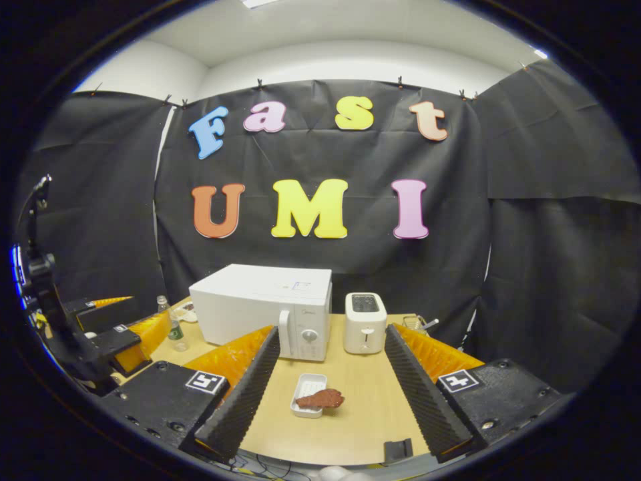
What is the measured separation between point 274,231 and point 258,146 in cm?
51.7

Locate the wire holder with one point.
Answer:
(418,323)

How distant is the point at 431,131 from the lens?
0.84 m

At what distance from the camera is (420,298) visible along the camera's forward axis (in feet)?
3.00

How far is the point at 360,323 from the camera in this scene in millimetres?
566

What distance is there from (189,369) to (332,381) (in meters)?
0.55

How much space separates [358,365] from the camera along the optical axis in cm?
53.1

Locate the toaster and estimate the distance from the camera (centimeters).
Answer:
(364,323), 56.3 centimeters

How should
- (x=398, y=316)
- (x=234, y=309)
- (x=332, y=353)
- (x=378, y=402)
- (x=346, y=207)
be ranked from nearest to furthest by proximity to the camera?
(x=378, y=402) < (x=234, y=309) < (x=332, y=353) < (x=398, y=316) < (x=346, y=207)

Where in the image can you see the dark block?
(397, 450)

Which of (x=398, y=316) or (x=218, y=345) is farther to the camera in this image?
(x=398, y=316)

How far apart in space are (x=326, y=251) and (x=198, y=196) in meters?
0.78

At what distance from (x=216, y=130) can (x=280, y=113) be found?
38.1cm

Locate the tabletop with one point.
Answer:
(362, 407)

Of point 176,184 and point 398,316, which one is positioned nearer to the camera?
point 398,316

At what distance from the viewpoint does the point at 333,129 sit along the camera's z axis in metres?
0.92

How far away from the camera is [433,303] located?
2.963 ft

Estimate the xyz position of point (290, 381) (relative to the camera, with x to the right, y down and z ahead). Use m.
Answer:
(-0.087, 0.438, 0.458)

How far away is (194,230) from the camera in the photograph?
1029mm

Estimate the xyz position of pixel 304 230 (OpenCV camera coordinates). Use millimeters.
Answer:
(-74, -52, 996)

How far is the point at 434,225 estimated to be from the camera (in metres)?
0.88
